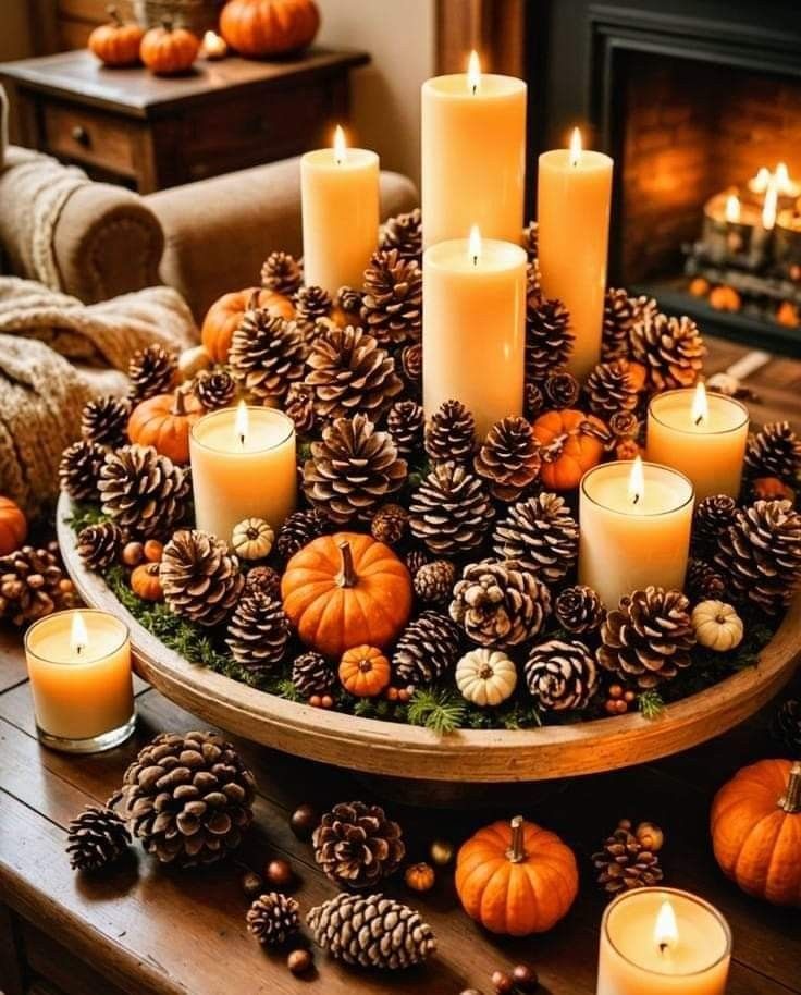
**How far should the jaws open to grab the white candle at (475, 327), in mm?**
approximately 77 millimetres

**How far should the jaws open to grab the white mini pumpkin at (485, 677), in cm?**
approximately 4.4 centimetres

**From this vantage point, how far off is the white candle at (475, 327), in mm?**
approximately 1566 millimetres

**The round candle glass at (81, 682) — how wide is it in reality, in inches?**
approximately 3.1 inches

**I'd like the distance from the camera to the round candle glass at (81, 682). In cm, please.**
approximately 161.6 centimetres

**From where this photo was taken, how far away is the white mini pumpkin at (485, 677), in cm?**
approximately 149.4 centimetres

